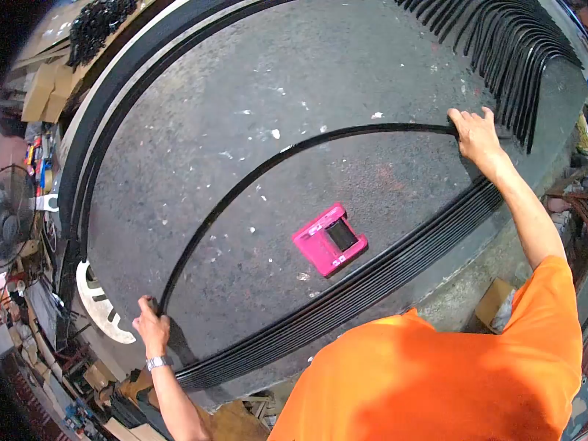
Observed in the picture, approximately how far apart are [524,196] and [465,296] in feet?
4.821

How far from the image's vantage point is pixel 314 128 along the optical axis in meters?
0.422

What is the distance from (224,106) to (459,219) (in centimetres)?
56.6

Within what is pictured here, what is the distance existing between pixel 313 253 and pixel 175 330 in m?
0.436

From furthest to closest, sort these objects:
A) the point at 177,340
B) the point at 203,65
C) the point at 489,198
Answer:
the point at 177,340 → the point at 203,65 → the point at 489,198

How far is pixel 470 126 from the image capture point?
29.6cm

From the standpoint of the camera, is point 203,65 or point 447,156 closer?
point 447,156

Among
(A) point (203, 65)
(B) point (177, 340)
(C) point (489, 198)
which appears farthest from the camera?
(B) point (177, 340)

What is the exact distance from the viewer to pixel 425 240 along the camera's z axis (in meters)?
0.403

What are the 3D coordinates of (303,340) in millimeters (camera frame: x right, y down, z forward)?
(16, 267, 453)

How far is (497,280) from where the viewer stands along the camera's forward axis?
117.0 centimetres

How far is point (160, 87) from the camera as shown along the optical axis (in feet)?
1.488

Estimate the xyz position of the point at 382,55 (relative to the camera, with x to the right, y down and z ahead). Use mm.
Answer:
(186, -378, 382)

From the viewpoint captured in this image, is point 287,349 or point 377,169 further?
point 287,349

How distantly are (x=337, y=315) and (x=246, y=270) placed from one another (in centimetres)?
21.2

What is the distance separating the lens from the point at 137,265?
49.8 centimetres

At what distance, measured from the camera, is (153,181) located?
47.4cm

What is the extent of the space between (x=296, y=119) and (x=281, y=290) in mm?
349

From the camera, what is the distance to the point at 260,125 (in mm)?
435

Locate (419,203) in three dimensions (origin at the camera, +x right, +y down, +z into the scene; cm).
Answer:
(24.9, -3.7, 40.3)

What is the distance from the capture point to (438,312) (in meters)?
1.290

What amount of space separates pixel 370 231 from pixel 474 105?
0.408 meters
